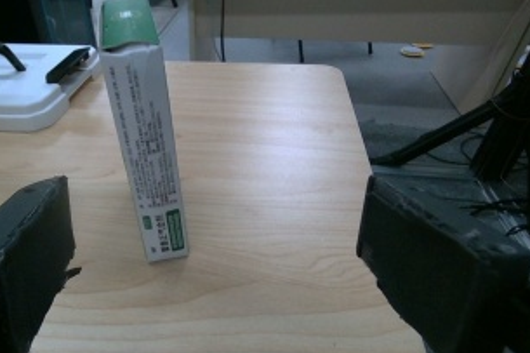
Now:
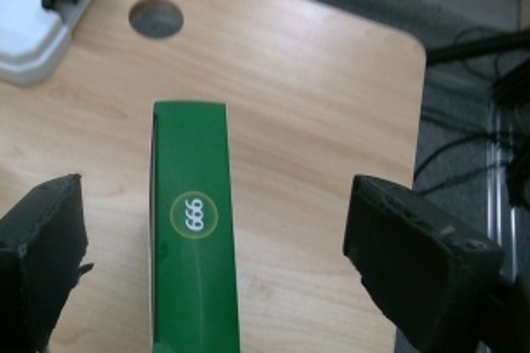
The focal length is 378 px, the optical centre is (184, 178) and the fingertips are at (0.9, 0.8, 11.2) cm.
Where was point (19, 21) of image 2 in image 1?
[29, 90]
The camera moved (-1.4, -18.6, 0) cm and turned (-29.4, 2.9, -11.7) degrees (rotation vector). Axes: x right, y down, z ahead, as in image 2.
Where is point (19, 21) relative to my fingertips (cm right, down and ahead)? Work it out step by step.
Same point in image 1: (29, 90)
Lens distortion: small
Corrected for the turn = (29, 90) rotated by (29.4, -2.9, 11.7) degrees = (0, -225)
Disparity in y = -225 − 21 = -246 px
Pixels from centre = -225 − 178 = -403 px
Depth = (focal length × move down − pixels from centre × move ahead) / disparity = (378 × (-18.6) − (-403) × 0) / (-246) = (-7030.8 − 0) / (-246) = -7030.8 / (-246) = 28.6 cm
Right of the camera = (x − centre x) × depth / focal length = (19 − 184) × 28.6 / 378 = -12.5 cm
Down from the camera = (y − centre y) × depth / focal length = (21 − 178) × 28.6 / 378 = -11.9 cm
From the fingertips = (right, down, depth) − fingertips = (-12.5, -11.9, 28.6) − (0.9, 0.8, 11.2) = (-13.4, -12.7, 17.4) cm
Would closing now pinch that exact spot? no
